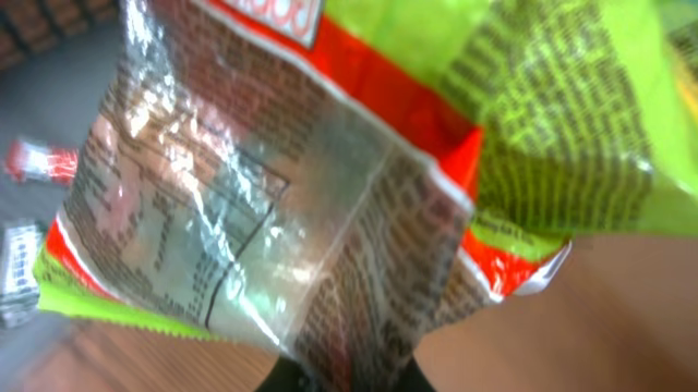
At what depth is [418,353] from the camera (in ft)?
1.68

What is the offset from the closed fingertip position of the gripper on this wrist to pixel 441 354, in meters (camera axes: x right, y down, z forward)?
(0.137, 0.202, 0.431)

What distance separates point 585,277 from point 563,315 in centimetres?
11.1

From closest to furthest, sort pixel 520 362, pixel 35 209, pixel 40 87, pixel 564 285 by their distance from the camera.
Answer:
1. pixel 35 209
2. pixel 40 87
3. pixel 520 362
4. pixel 564 285

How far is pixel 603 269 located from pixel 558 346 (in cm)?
19.4

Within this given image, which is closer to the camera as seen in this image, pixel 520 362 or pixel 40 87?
pixel 40 87

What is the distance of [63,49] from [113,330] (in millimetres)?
314

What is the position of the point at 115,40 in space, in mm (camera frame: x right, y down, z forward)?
(-278, -185, 414)

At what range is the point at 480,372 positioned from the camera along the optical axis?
0.55 metres

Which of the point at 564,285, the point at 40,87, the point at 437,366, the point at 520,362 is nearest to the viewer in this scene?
the point at 40,87

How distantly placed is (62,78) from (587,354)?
91.3 cm

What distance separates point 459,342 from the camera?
547mm

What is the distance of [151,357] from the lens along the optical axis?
0.38 meters

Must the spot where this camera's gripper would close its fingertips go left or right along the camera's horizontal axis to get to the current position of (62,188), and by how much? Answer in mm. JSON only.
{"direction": "left", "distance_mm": 291}

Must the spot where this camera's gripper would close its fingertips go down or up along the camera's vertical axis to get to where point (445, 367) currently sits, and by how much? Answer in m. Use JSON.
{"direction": "down", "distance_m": 0.220}

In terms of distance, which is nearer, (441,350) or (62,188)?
(62,188)

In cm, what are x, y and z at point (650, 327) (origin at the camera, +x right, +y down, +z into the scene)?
(63.4, 27.5, 73.9)

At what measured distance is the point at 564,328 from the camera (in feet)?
2.13

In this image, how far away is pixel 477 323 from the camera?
568 mm

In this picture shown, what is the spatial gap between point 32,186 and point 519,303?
70.0 cm

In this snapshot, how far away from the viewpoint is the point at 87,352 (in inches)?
13.97

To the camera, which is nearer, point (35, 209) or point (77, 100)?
point (35, 209)

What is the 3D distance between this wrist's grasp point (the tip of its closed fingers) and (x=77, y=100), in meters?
0.44

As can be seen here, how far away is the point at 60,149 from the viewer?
1.196 ft

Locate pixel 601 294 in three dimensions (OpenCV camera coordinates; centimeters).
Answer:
(51.6, 20.1, 72.0)

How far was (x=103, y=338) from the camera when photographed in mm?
363

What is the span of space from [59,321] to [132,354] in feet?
0.25
